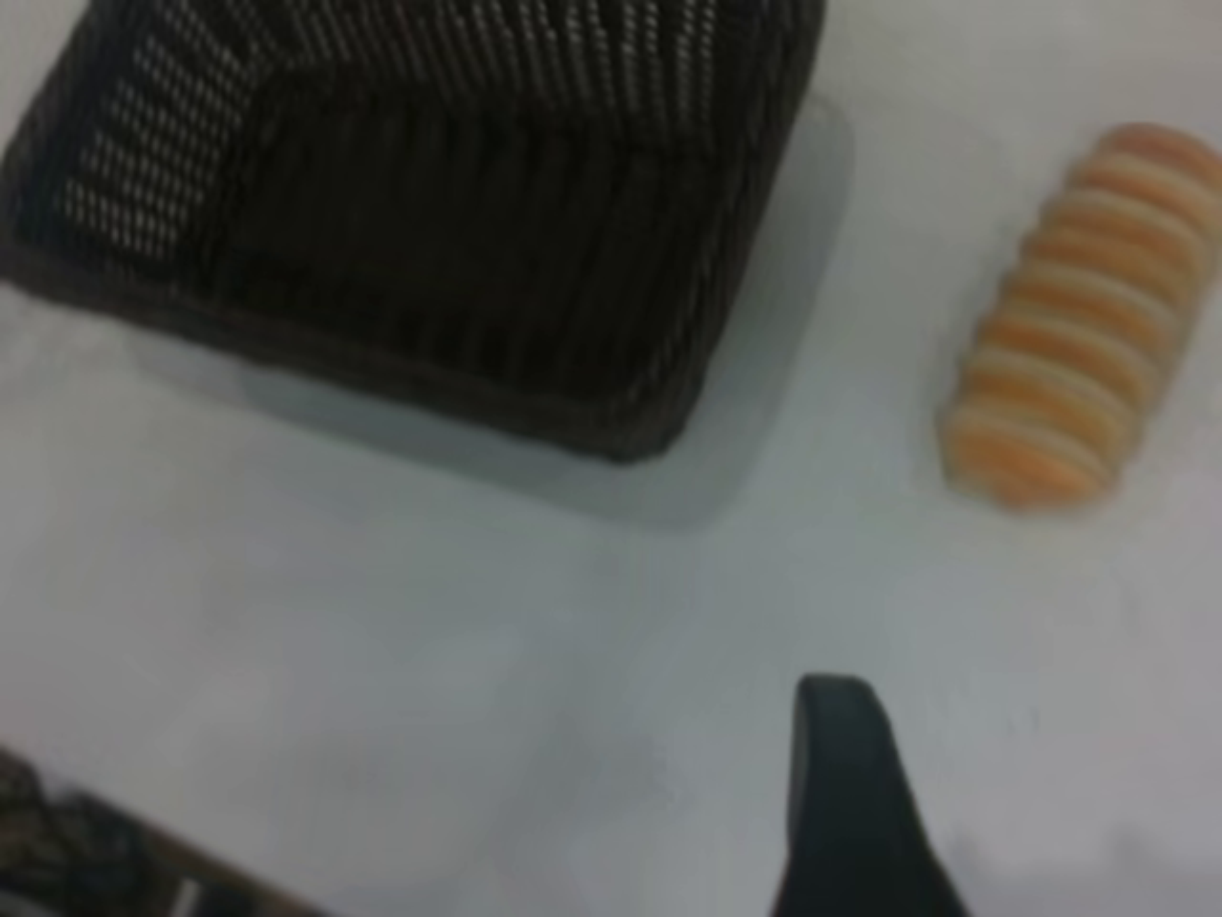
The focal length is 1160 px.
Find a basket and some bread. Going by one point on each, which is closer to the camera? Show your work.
Basket: pixel (440, 211), depth ≈ 50.4 cm
Bread: pixel (1070, 316), depth ≈ 38.8 cm
Compare the depths: 38.8 < 50.4
Answer: bread
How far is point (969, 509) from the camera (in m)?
0.417
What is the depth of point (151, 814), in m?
0.467
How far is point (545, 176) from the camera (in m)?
0.497
